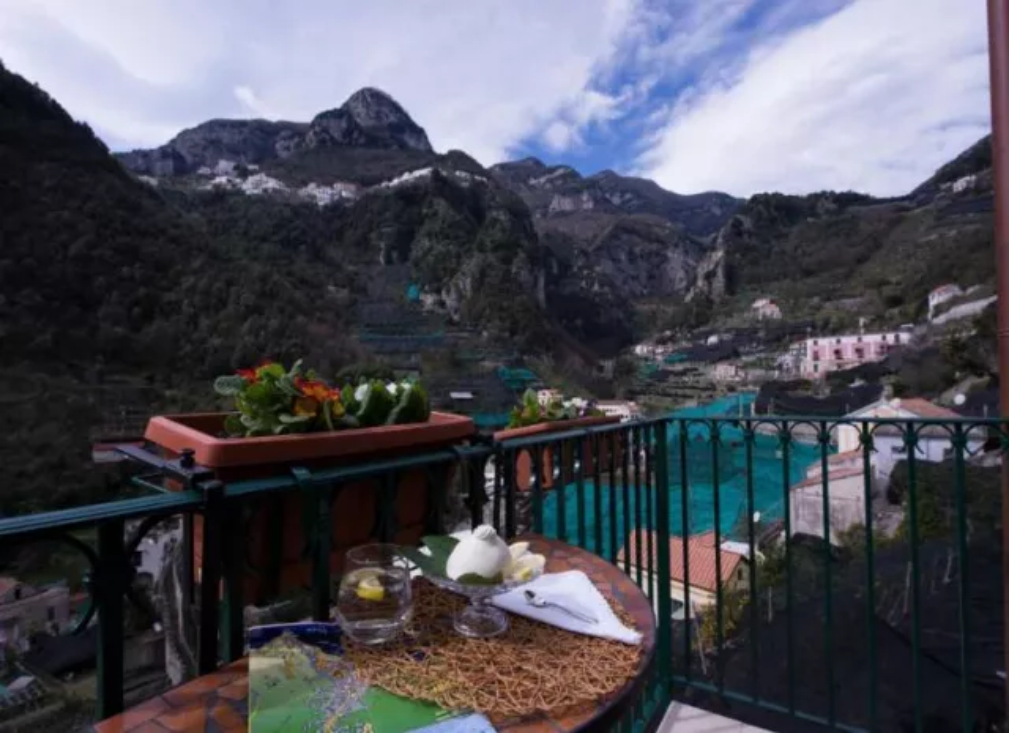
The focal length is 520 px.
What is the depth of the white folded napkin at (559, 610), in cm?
82.9
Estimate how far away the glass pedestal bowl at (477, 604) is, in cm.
78.7
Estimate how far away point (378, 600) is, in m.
0.74
